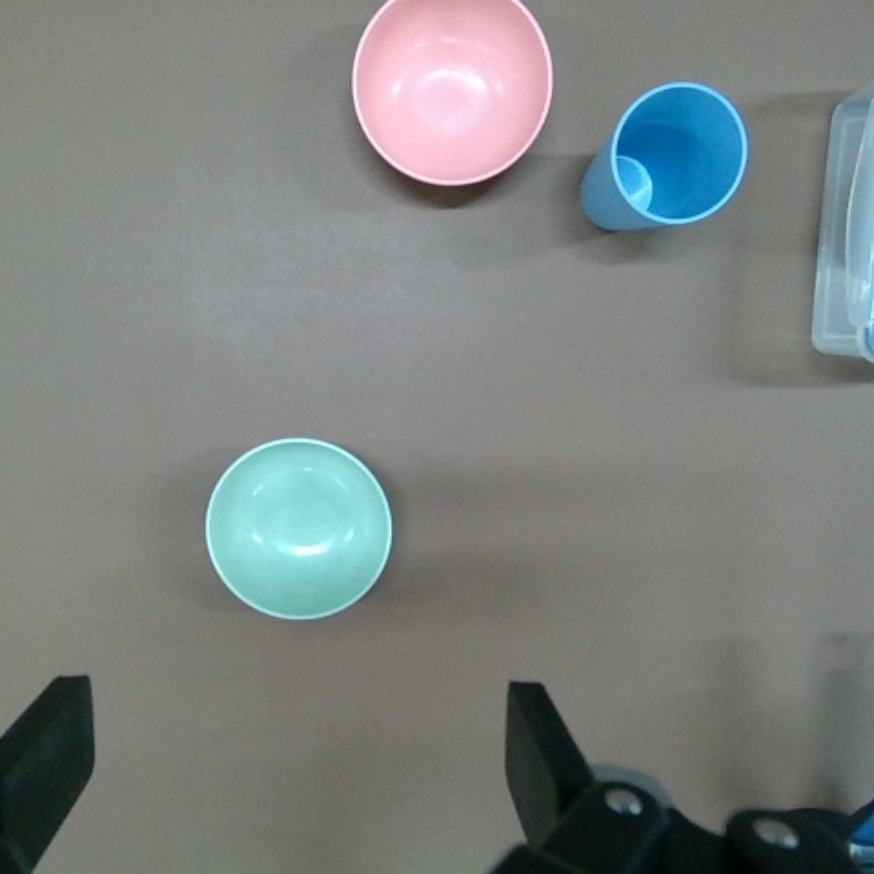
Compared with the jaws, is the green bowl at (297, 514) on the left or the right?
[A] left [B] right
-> A
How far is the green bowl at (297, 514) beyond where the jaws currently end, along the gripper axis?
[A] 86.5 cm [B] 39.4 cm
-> B
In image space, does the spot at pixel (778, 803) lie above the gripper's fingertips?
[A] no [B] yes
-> A
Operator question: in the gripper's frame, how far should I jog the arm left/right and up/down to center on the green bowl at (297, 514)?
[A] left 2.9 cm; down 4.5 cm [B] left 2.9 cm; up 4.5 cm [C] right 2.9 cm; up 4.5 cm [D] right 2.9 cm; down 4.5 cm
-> A
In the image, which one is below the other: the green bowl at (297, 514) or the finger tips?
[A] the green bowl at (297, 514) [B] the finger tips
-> B
